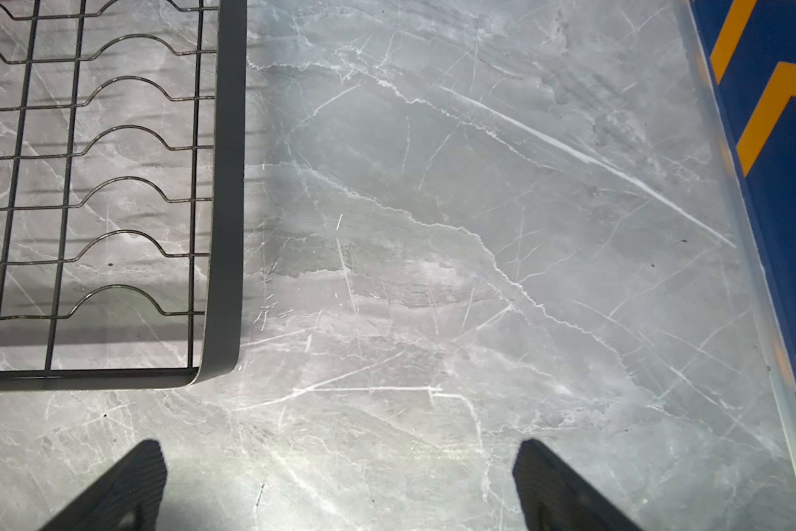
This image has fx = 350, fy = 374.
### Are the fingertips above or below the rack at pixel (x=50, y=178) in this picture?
below

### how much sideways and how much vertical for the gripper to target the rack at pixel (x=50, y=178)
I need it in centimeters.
22.2 to the left, then 2.3 up

